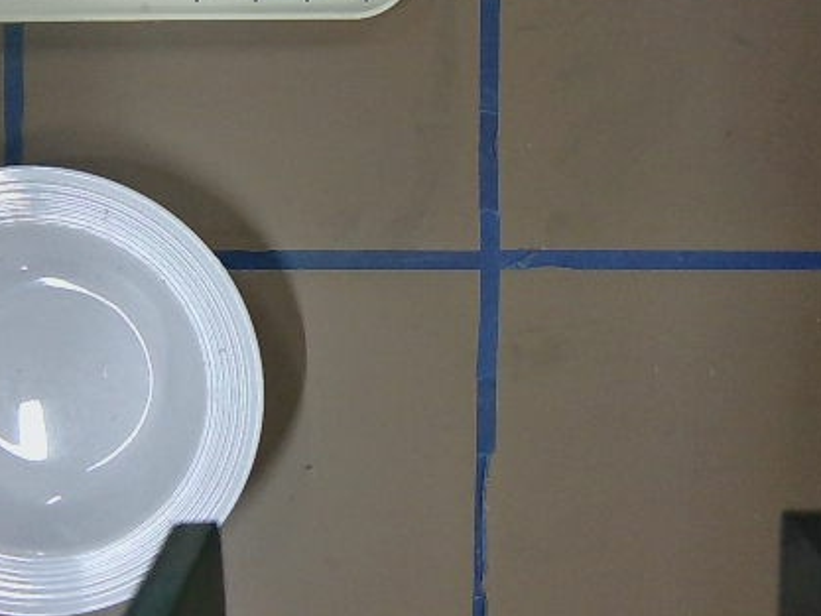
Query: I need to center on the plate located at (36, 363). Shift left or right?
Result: Left
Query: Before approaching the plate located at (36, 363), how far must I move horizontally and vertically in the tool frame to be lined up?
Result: 21.4 cm to the left, 5.7 cm down
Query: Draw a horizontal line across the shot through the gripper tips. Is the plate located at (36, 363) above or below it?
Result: Above
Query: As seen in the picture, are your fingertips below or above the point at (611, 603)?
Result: Above
